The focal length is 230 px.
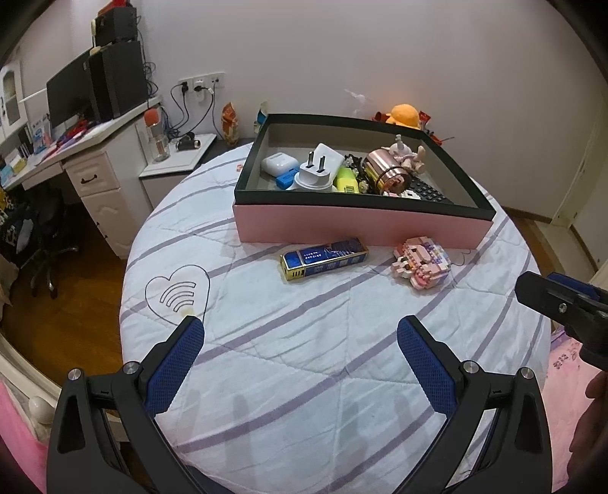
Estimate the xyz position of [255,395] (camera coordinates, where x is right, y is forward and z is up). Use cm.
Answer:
(-2.9, 13.4, -9.8)

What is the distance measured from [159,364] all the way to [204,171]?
310 millimetres

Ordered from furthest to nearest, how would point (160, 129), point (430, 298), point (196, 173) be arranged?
point (160, 129) > point (196, 173) > point (430, 298)

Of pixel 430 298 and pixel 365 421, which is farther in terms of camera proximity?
pixel 430 298

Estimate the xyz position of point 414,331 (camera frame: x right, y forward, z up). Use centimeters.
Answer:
(5.1, 8.9, -3.6)

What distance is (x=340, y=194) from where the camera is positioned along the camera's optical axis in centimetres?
18.9

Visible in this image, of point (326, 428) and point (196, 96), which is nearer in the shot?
point (326, 428)

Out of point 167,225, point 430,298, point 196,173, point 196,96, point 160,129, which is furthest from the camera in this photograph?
point 196,96

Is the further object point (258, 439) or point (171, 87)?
point (171, 87)

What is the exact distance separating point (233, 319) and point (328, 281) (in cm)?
8.6

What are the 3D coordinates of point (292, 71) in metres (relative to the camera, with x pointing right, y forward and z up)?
(-0.031, 0.883, 0.855)

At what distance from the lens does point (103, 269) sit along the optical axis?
1.03m

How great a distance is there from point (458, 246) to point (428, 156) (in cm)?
19.3

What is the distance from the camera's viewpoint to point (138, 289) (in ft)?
0.59

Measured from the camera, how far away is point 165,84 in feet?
2.80

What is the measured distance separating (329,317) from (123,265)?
53.40 inches

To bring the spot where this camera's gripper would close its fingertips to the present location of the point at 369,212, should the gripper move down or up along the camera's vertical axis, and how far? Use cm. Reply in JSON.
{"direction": "up", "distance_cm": 6.8}

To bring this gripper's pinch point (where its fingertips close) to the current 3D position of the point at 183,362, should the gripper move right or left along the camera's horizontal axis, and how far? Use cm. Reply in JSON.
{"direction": "left", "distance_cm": 4.9}

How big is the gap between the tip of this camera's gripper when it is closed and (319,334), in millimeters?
49

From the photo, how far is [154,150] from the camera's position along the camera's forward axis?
883mm

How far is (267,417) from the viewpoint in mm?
124

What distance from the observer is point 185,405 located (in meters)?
0.12

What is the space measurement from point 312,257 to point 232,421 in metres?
0.14

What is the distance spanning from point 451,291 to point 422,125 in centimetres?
118.5

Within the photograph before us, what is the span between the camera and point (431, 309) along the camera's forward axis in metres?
0.18

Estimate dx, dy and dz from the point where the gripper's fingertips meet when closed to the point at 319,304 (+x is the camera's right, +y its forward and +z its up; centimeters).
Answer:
(1.7, 5.4, -0.9)

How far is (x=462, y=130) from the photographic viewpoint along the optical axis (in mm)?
1040
